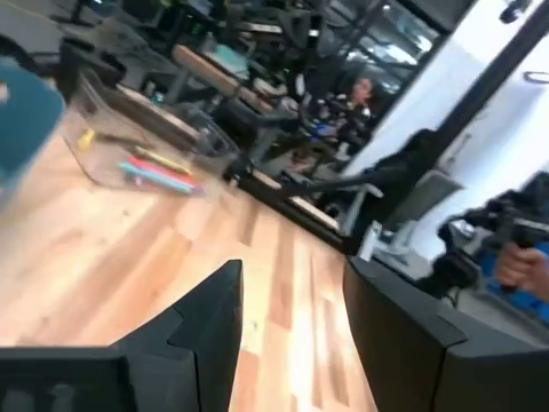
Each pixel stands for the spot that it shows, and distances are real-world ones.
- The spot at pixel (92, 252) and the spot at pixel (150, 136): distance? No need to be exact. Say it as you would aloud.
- Forty-one centimetres
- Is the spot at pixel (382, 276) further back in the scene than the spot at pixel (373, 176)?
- No
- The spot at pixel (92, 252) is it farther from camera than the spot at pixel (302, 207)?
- No
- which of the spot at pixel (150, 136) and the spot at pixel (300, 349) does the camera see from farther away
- The spot at pixel (150, 136)
